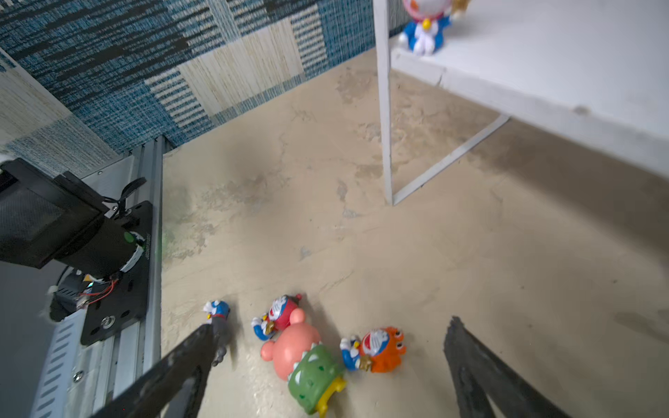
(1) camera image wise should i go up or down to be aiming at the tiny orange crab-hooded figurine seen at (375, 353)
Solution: From the wrist cam's viewpoint, getting the tool on the tiny orange crab-hooded figurine seen at (375, 353) means going down.
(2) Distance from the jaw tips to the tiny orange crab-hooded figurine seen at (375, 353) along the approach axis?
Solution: The axial distance from the jaws to the tiny orange crab-hooded figurine seen at (375, 353) is 2 in.
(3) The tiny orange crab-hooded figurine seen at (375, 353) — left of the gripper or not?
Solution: No
